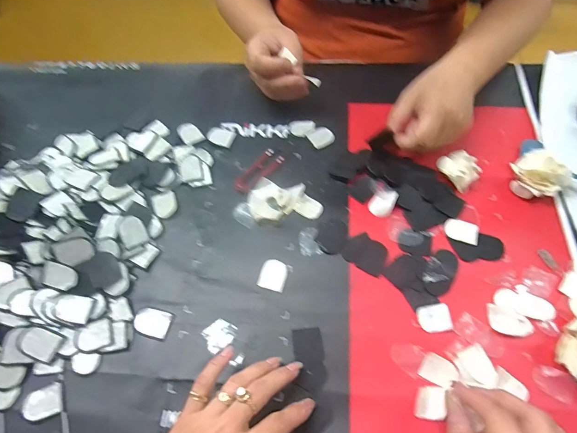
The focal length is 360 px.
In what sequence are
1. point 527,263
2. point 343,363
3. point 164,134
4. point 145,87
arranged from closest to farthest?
point 343,363
point 527,263
point 164,134
point 145,87

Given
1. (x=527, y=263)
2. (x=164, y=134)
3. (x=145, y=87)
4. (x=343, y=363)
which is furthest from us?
(x=145, y=87)

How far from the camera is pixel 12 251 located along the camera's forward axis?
0.348 m

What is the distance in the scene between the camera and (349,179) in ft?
1.340

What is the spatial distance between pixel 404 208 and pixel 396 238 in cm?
3.7

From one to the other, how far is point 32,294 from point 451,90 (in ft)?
1.489

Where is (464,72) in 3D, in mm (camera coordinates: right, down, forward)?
(185, -152, 379)

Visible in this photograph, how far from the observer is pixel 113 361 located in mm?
324

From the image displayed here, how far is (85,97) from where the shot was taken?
475 mm

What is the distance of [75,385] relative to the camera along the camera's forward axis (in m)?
0.315

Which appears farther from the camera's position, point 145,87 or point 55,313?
point 145,87

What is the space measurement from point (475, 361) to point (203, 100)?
0.425 m

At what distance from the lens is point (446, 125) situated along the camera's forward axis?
365 mm

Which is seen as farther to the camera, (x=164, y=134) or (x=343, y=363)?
(x=164, y=134)

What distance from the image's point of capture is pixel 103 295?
0.346 meters

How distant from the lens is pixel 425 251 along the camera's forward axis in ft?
1.184

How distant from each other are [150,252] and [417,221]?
28.0cm

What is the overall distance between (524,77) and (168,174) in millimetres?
464

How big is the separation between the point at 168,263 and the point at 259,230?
10.0 cm

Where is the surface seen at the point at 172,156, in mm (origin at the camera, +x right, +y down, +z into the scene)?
(-135, -70, 419)

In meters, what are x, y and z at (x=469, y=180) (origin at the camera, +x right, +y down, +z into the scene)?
(0.192, -0.038, 0.379)

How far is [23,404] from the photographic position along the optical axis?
30.6cm
